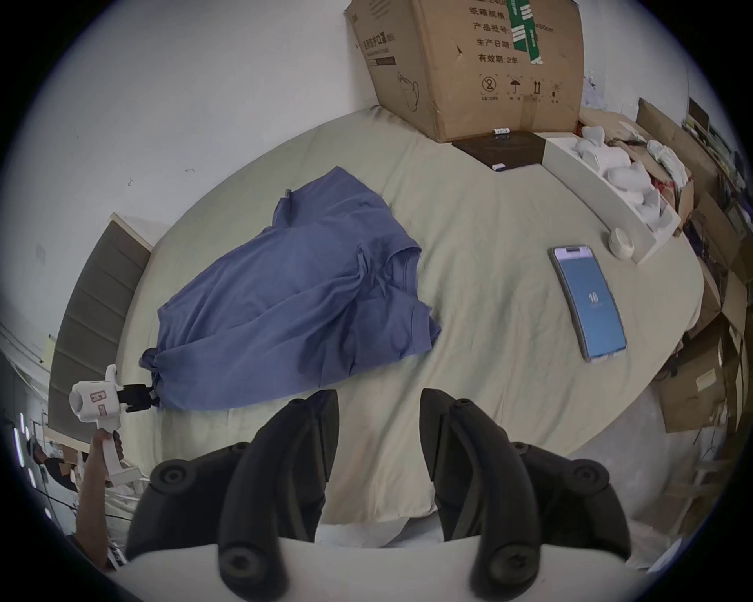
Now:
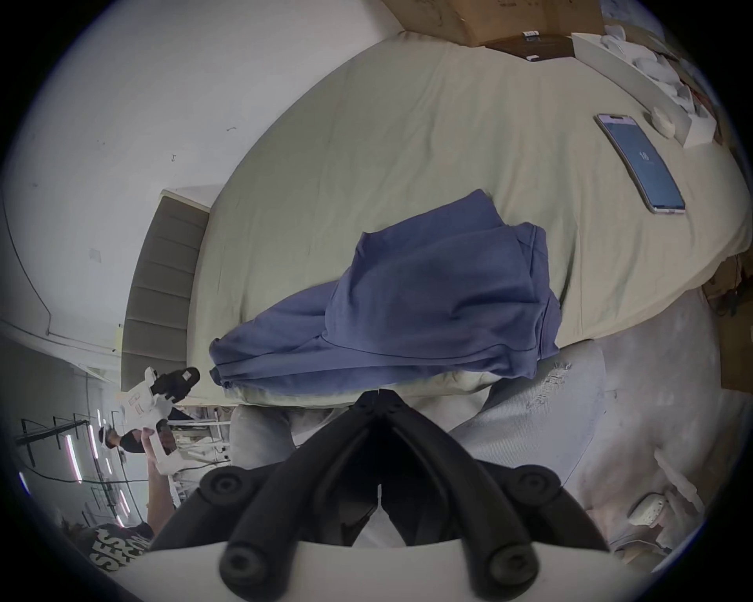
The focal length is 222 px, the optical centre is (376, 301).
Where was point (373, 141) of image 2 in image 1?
[314, 251]
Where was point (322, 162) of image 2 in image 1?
[260, 257]
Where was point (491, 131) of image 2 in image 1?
[436, 269]
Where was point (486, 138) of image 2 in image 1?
[428, 278]
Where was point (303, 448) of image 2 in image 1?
on the gripper
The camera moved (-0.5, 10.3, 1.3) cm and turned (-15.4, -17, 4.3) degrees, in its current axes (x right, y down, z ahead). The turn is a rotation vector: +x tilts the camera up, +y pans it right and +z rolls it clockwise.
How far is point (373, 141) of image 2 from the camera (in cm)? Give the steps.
In image 1: (314, 251)
Lens distortion: too large to triangulate
Depth by eye ≈ 31.5 cm
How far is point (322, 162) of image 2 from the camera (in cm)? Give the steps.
In image 1: (260, 257)
Lens distortion: too large to triangulate
Depth by eye ≈ 38.5 cm
